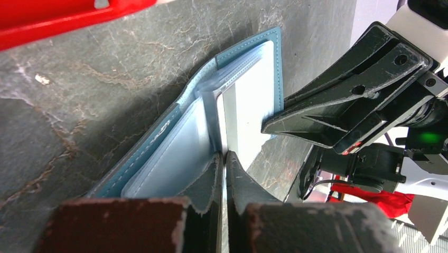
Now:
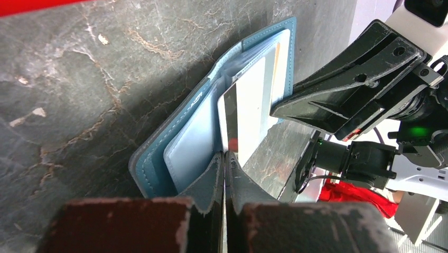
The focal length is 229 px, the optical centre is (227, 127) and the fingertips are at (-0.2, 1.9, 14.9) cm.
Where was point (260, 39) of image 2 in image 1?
[237, 54]
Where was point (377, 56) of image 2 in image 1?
[377, 64]
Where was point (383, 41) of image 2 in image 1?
[383, 48]
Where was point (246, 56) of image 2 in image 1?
[223, 73]
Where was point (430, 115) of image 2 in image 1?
[441, 120]
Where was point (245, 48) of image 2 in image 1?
[220, 64]
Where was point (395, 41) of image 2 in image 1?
[396, 48]
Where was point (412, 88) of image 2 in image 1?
[417, 99]
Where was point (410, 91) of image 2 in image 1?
[415, 102]
